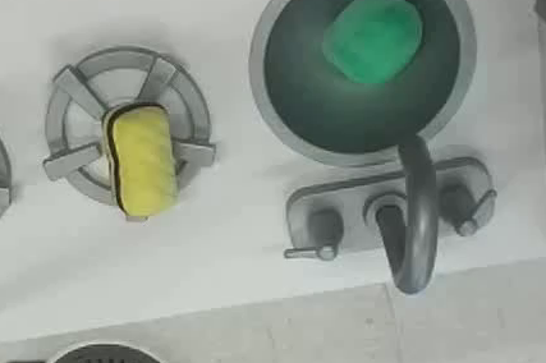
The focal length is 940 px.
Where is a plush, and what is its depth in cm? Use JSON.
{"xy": [143, 160], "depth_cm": 67.9}
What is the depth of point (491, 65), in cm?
68.0
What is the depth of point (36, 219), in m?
0.80
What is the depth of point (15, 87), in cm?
74.7
